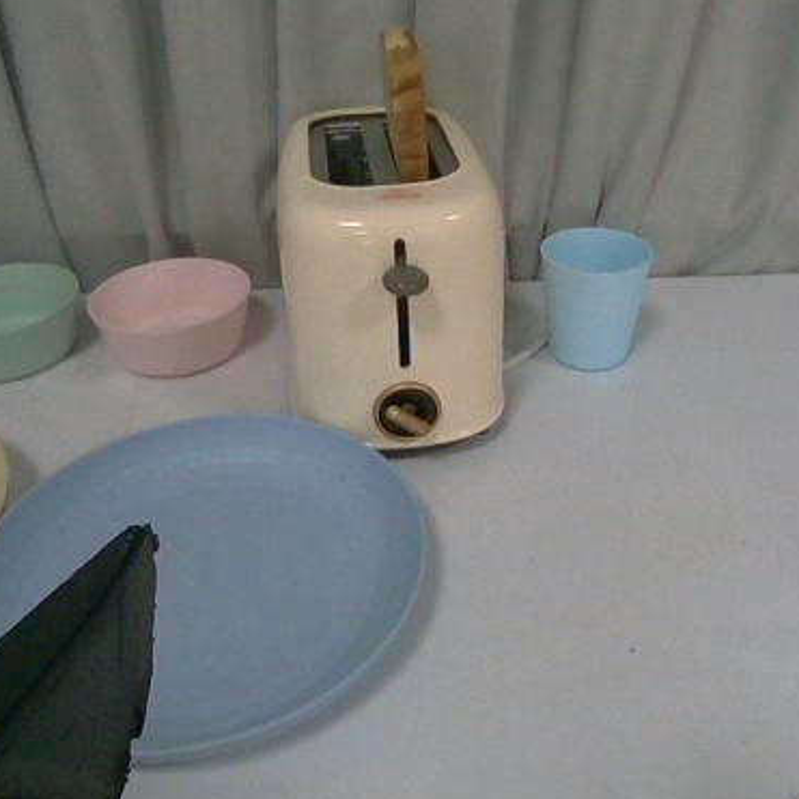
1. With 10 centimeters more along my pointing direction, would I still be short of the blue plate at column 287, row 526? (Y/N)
Y
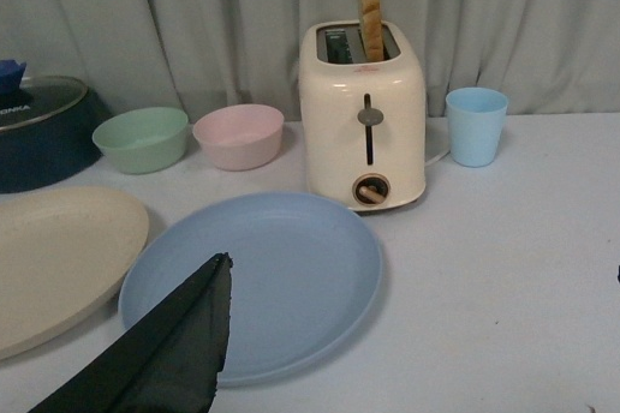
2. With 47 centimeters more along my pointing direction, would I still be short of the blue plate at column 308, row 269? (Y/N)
N
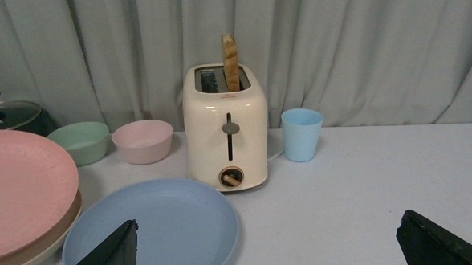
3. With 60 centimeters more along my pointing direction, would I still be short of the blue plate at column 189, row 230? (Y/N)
N
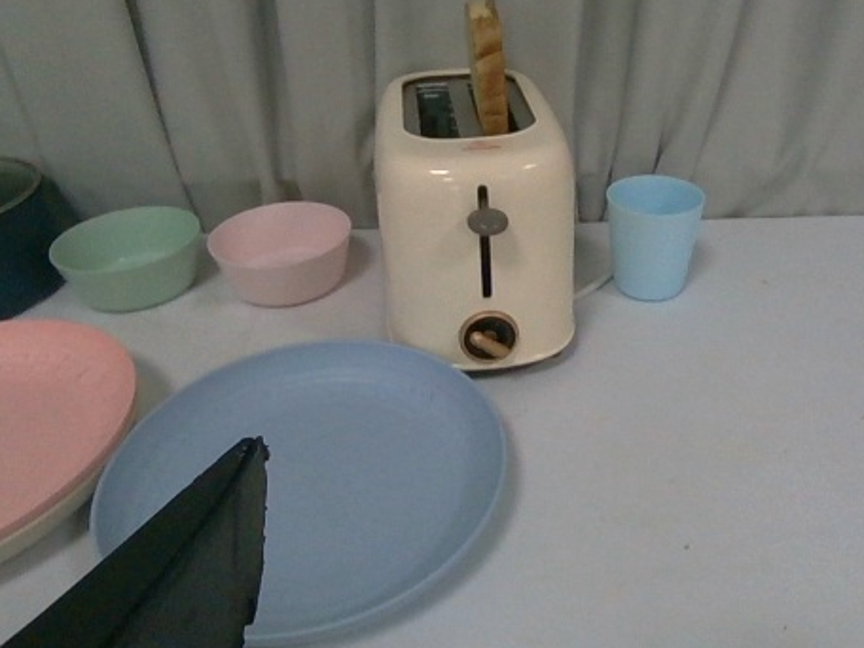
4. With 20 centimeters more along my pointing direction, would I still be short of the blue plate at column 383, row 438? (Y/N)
Y
